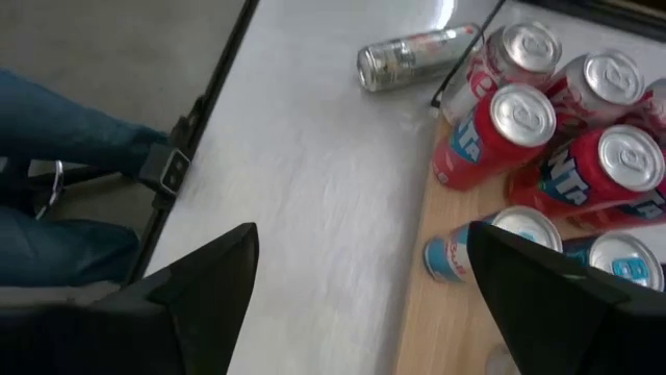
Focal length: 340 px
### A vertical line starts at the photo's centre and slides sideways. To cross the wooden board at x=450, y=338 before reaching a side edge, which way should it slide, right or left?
right

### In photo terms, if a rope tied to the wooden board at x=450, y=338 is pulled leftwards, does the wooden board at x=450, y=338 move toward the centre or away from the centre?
toward the centre

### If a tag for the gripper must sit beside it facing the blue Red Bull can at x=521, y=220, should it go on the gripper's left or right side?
right

